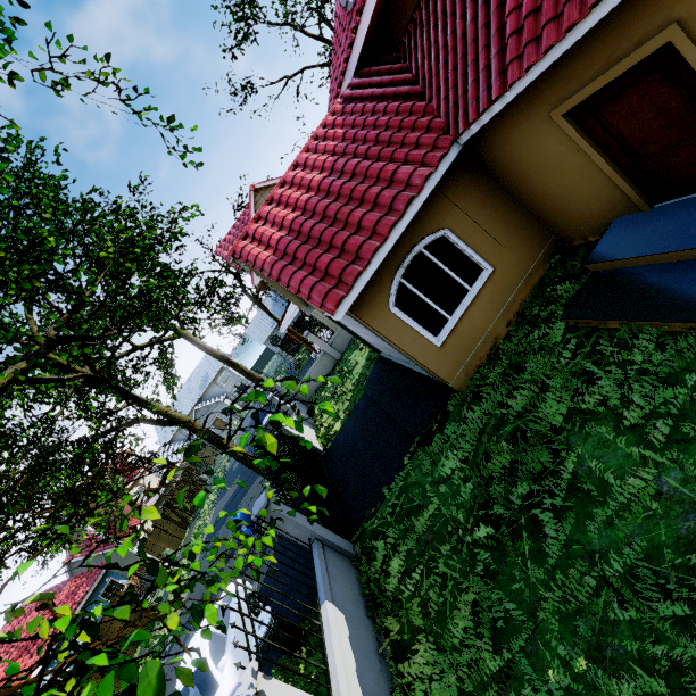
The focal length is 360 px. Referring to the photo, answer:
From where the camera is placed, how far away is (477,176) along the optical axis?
7.32m

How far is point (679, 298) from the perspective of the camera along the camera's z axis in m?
4.62

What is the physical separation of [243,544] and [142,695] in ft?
9.39

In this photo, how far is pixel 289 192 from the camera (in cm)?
886

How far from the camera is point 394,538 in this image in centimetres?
700

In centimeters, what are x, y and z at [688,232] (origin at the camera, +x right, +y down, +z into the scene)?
(454, -154, 485)

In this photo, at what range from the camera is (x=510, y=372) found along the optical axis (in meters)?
6.61

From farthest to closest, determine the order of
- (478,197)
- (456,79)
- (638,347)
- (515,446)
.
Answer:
(478,197) → (456,79) → (515,446) → (638,347)

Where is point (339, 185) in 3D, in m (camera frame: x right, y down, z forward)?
(-0.18, -3.48, 7.81)

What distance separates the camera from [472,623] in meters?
4.52

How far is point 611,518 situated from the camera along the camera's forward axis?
4.06 m

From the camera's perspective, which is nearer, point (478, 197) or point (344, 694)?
point (344, 694)

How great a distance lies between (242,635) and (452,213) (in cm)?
1098

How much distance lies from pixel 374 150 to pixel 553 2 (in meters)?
3.94

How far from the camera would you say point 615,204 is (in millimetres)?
6070

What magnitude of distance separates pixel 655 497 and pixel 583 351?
2.48 m

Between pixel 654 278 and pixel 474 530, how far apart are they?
14.7ft

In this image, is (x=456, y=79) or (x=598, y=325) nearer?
(x=598, y=325)

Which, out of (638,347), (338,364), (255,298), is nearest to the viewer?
(638,347)

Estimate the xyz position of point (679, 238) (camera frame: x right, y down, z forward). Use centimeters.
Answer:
(448, -149, 492)

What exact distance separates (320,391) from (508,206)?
1357 centimetres

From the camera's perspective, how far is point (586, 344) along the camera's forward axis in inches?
222

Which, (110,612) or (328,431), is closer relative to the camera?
(110,612)
